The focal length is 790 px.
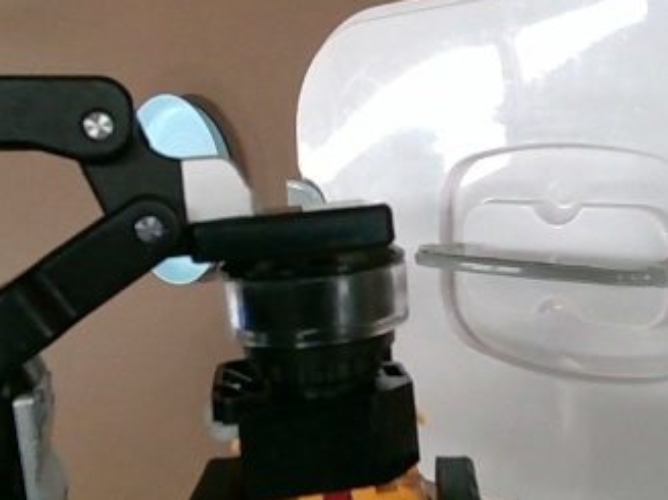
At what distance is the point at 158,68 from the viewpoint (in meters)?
0.800

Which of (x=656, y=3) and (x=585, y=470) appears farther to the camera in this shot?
(x=585, y=470)

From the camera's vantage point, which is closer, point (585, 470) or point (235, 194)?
point (235, 194)

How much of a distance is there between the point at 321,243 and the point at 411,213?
262 millimetres

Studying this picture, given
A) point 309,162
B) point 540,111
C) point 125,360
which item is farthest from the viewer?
point 125,360

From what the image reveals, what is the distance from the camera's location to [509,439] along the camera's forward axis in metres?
0.362

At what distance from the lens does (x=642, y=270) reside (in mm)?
304

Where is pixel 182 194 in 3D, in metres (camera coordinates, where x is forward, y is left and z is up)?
(0.137, 0.026, 0.010)

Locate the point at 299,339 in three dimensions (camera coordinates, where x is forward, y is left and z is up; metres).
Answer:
(0.128, 0.005, -0.014)

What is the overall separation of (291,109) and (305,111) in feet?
0.773

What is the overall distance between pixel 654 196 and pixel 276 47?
0.437m

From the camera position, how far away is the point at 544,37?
319 millimetres

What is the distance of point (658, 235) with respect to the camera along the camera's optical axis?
29.8 centimetres

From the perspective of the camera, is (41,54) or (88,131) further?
(41,54)

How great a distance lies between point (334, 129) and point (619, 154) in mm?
163

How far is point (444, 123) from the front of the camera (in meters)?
0.365

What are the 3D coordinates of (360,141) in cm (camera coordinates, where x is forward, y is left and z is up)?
(40.6, -1.4, 5.6)

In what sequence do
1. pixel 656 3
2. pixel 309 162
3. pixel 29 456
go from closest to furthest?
pixel 29 456 < pixel 656 3 < pixel 309 162

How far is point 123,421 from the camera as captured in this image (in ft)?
3.036

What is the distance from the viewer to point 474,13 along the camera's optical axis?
34.1cm

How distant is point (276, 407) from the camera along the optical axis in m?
0.129

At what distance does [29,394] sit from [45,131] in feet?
0.141

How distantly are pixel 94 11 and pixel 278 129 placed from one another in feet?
1.099
